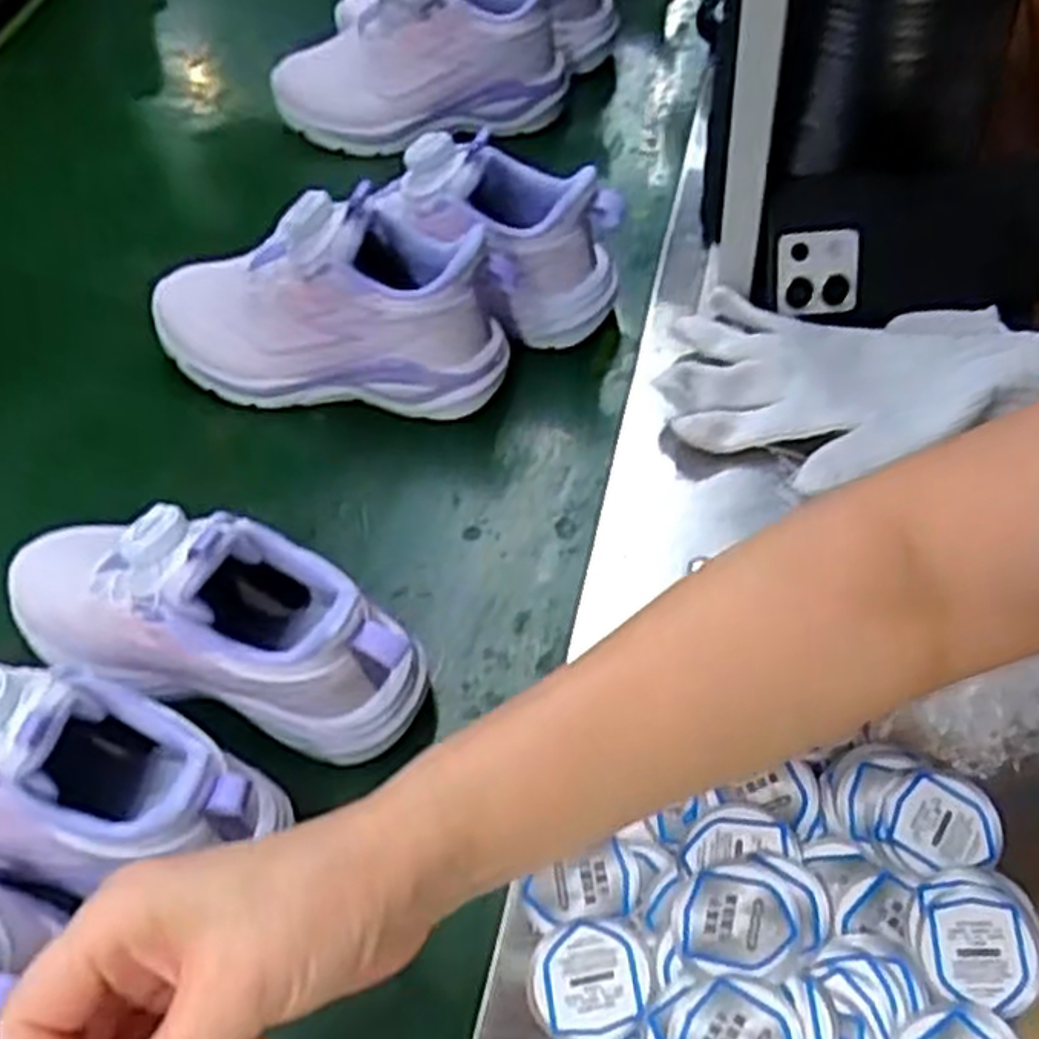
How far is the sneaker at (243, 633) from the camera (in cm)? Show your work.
Opposite edges: (14, 555), (426, 701)
Real size across the view ≈ 19.5 cm
Size in the image = √((426 - 14)² + (701 - 555)²) = 437 px
Focal length ≈ 1040 px
Distance from the camera = focal length · real size / size in the image = 1040 · 19.5 / 437 = 46.4 cm
